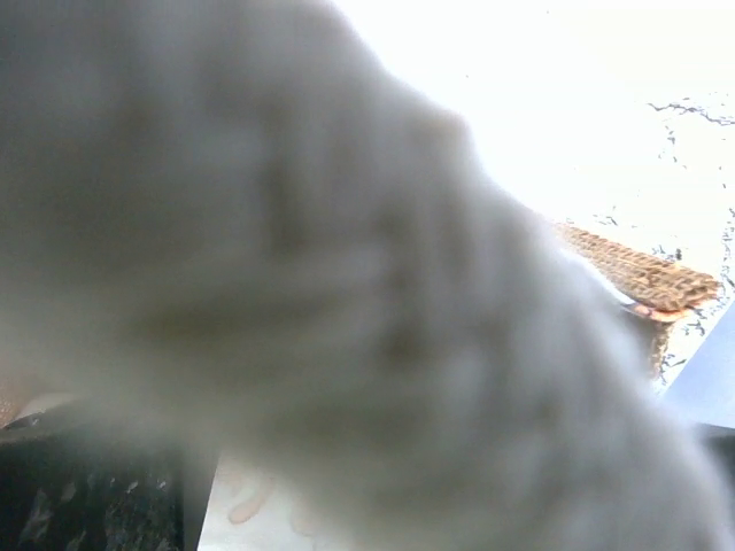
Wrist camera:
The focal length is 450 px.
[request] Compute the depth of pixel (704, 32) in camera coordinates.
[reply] I'd estimate 22.0 centimeters.
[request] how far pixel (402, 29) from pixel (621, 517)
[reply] Roughly 20.1 centimeters in a straight line.
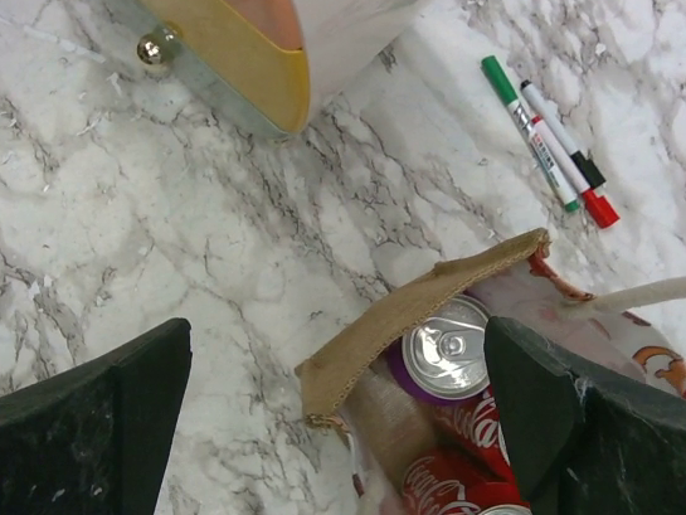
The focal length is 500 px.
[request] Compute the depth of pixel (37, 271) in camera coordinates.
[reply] I'd estimate 35.1 centimeters.
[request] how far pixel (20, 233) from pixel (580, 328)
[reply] Roughly 36.8 centimeters in a straight line.
